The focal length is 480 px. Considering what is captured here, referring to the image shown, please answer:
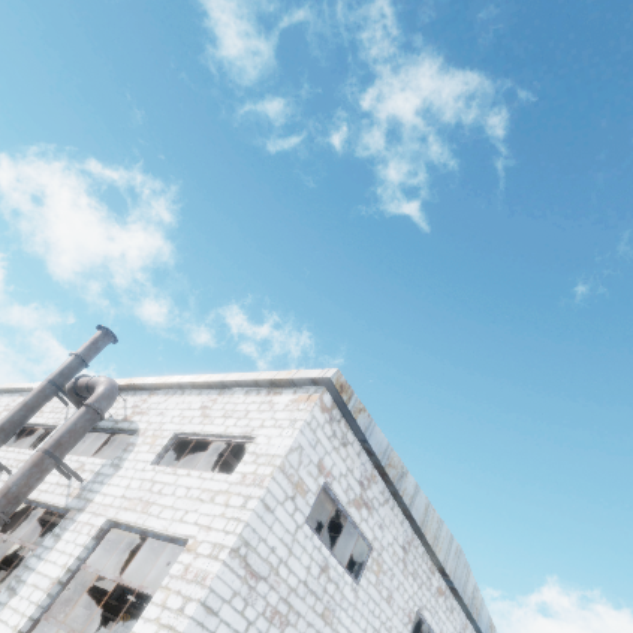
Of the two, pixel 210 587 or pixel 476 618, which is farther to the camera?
pixel 476 618

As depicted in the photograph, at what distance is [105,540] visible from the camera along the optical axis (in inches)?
409

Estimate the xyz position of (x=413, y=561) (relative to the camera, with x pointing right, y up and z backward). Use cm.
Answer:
(292, -748, -1340)

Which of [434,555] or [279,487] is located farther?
[434,555]

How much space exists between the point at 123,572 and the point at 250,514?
1332 inches

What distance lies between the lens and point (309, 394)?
10.9 meters

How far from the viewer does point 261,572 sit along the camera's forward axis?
8.67 metres

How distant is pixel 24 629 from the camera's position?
29.6ft

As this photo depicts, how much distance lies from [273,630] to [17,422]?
35.7 ft

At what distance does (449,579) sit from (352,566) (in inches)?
199

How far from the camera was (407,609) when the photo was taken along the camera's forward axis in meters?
12.8

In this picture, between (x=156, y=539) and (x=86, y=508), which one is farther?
(x=86, y=508)

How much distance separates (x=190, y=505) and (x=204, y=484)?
0.51 meters

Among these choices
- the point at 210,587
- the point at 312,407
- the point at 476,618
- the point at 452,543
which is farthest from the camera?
the point at 476,618

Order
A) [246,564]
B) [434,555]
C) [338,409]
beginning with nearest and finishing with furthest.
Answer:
[246,564] < [338,409] < [434,555]

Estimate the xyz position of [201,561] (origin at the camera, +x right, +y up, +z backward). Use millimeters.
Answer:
(-2048, -4493, -8249)

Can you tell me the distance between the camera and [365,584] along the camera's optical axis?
446 inches

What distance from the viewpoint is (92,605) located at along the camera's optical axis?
32.7 metres

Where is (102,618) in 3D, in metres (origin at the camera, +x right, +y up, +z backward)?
(-14.98, -21.62, -32.31)

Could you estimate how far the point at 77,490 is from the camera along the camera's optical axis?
12150 millimetres

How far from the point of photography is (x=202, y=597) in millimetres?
7608

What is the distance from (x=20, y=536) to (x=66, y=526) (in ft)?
13.6

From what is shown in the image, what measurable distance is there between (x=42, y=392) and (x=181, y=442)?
5889 millimetres
